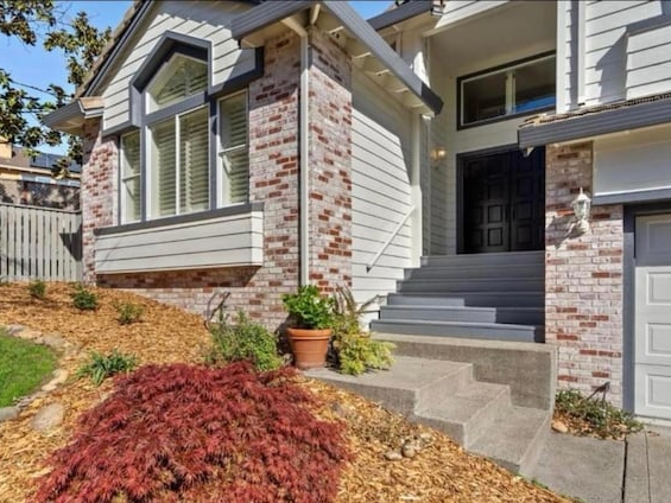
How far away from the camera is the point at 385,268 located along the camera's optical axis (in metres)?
6.72

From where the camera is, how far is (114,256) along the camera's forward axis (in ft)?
24.9

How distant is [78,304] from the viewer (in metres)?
6.25

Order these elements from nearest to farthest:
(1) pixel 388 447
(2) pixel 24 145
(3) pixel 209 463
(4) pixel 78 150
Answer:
(3) pixel 209 463 < (1) pixel 388 447 < (2) pixel 24 145 < (4) pixel 78 150

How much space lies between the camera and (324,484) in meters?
2.80

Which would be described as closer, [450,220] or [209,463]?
[209,463]

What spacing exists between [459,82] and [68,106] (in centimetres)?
694

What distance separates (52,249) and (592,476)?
915 cm

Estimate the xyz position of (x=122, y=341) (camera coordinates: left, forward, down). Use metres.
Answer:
(2.32, 5.10, 0.98)

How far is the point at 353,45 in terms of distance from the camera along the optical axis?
578cm

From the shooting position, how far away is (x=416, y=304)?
6.42 meters

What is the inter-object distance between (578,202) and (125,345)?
16.8 ft

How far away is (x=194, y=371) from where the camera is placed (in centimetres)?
323

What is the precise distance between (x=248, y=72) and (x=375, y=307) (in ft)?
11.5

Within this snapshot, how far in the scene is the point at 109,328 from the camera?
556 centimetres

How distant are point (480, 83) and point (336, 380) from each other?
6.33 meters

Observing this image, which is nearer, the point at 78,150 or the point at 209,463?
the point at 209,463

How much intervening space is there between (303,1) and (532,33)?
442 centimetres

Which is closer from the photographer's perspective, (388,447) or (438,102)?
(388,447)

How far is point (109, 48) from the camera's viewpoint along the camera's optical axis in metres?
7.87

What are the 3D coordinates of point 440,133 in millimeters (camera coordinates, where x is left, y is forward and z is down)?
(-1901, 8374, -2147)

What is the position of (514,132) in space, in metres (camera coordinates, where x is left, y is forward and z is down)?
(-3.05, 7.82, -2.03)

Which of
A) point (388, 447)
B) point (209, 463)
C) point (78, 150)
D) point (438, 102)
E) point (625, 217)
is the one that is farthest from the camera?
point (78, 150)
